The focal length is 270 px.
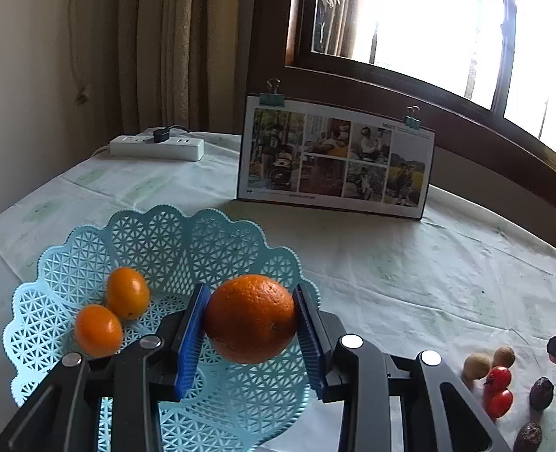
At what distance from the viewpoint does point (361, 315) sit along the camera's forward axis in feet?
0.76

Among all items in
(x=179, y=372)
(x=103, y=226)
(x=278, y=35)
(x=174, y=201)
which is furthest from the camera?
(x=278, y=35)

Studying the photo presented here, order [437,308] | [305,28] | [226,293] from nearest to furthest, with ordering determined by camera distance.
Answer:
[226,293]
[437,308]
[305,28]

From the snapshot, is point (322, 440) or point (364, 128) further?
point (364, 128)

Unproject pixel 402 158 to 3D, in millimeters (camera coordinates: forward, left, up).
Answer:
(361, -187, 99)

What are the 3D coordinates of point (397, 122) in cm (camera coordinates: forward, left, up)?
(34.4, -17.8, 14.9)

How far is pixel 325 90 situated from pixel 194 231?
650 mm

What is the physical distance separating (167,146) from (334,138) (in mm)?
288

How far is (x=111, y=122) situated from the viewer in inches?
27.58

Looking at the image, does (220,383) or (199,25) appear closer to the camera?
(220,383)

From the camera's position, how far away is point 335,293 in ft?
0.82

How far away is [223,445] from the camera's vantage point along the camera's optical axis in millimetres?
103

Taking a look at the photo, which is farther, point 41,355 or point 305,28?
point 305,28

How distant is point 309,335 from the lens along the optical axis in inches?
3.44

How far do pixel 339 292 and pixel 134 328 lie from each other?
7.41 inches

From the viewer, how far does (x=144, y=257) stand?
220 mm

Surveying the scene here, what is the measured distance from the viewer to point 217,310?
0.10 metres

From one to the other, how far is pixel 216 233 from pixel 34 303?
0.548 ft

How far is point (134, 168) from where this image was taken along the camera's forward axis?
0.40 metres

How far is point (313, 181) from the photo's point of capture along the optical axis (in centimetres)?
36.3

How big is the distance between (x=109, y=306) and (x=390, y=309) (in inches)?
9.85

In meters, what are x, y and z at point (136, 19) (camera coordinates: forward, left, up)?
(0.531, 0.394, 0.610)

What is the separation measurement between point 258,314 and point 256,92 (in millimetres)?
805
